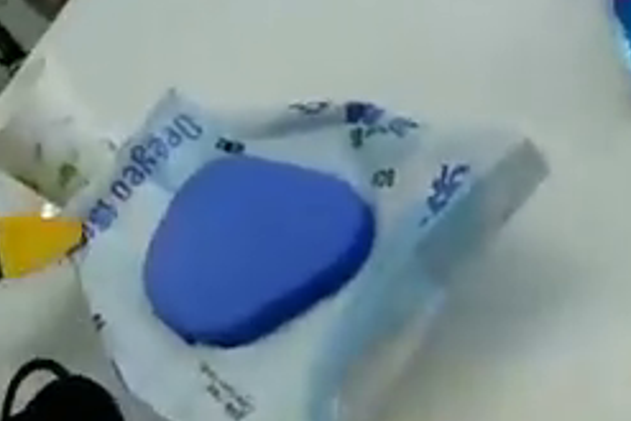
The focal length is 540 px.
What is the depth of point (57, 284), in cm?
28.2
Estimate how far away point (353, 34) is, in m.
0.265
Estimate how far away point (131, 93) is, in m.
0.383
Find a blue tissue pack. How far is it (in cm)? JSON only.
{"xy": [261, 236], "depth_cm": 17.8}
